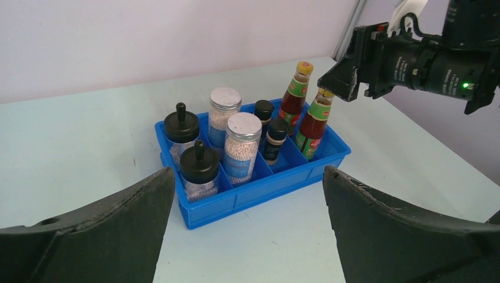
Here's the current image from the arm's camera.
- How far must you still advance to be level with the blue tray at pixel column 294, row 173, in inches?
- 6.6 in
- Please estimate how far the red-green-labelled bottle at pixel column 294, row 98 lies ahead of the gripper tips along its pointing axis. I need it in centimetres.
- 33.0 cm
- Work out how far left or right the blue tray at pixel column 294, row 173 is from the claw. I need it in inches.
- right by 3.2 in
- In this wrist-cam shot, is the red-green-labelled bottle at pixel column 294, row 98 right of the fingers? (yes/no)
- yes
